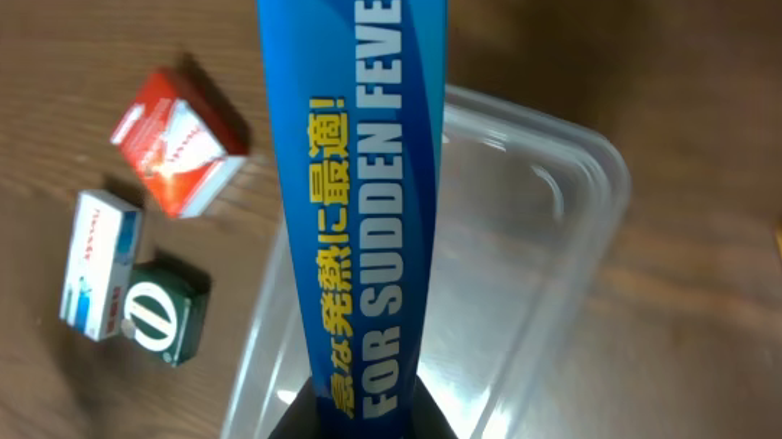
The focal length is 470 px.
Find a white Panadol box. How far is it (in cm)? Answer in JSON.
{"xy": [109, 218], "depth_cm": 37.2}
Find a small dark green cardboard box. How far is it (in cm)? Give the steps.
Location: (162, 303)
Edge pixels: (153, 353), (174, 273)
Size in the image = √((174 - 153)² + (353 - 273)²) = 83 px
Physical size ≈ 6.6 cm
Depth = focal length · physical size / size in the image = 470 · 6.6 / 83 = 37.4 cm
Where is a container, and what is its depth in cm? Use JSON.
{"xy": [535, 181], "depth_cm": 27.1}
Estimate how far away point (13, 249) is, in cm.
46.8
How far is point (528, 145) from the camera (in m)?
0.270
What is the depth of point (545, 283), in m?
0.276
